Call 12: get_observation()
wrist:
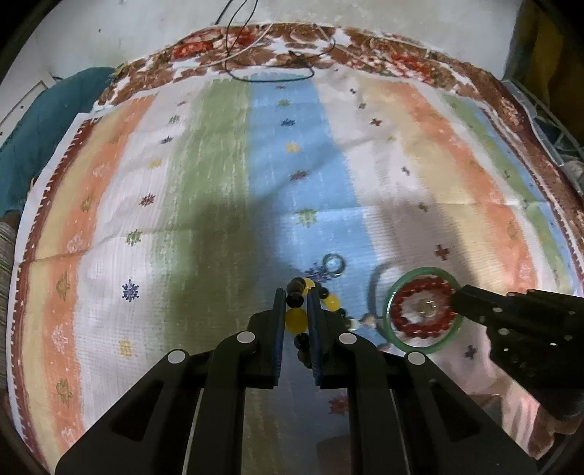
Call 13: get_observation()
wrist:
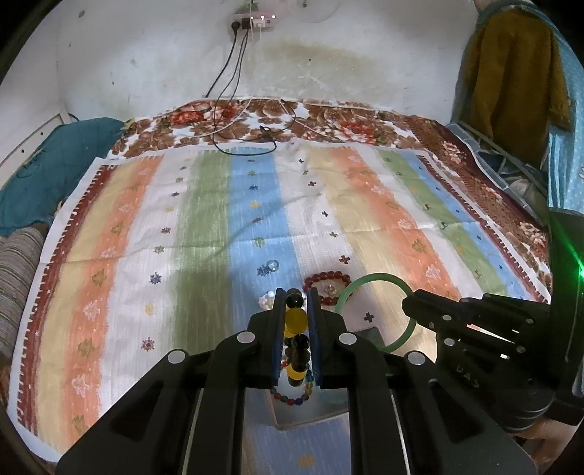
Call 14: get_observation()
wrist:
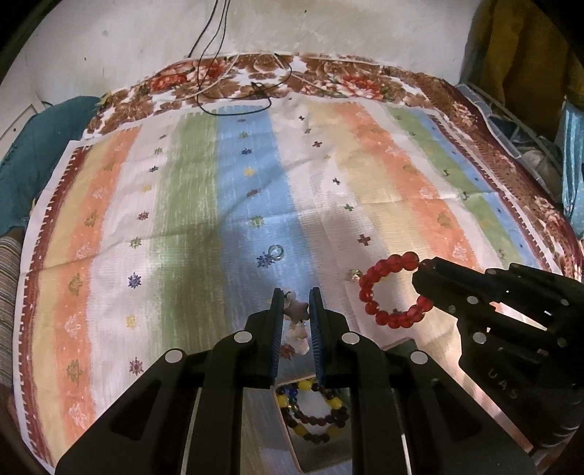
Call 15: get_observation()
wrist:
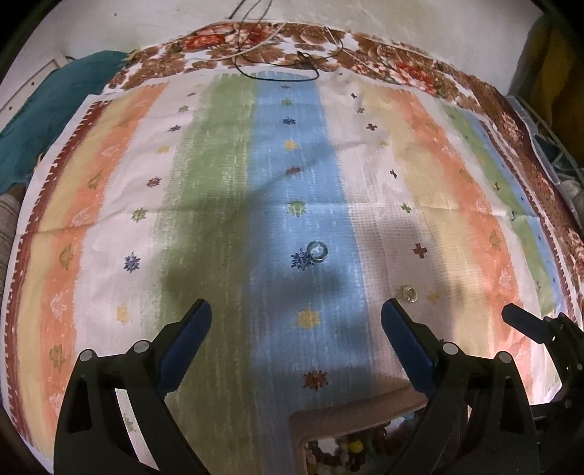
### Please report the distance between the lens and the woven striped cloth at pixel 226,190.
0.252 metres

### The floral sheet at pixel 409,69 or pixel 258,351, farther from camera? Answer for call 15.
The floral sheet at pixel 409,69

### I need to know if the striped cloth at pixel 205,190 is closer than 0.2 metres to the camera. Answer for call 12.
No

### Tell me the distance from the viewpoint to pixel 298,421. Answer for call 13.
0.209 metres

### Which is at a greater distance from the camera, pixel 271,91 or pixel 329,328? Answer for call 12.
Pixel 271,91

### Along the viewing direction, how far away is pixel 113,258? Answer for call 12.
0.188 metres

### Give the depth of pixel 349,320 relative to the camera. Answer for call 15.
0.200 metres

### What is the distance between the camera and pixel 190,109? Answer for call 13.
0.742 metres

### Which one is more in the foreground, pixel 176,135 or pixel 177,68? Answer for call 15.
Pixel 176,135

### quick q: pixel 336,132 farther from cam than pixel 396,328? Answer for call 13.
Yes

